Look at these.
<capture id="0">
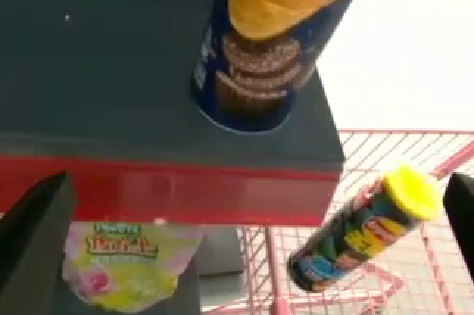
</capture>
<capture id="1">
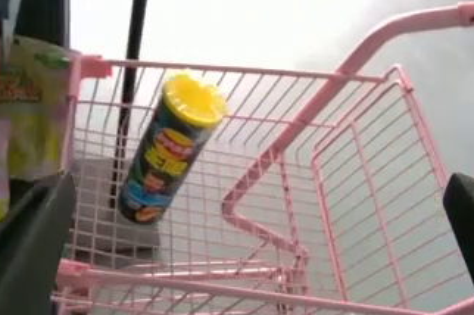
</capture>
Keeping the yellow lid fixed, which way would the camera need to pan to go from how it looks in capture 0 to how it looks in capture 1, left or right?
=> Right.
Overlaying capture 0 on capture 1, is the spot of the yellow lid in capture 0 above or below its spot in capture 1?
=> Below.
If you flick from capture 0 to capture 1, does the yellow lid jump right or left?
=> Left.
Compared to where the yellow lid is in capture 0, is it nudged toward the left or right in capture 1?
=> Left.
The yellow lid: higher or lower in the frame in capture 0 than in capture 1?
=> Lower.
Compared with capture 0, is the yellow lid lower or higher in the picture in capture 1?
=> Higher.
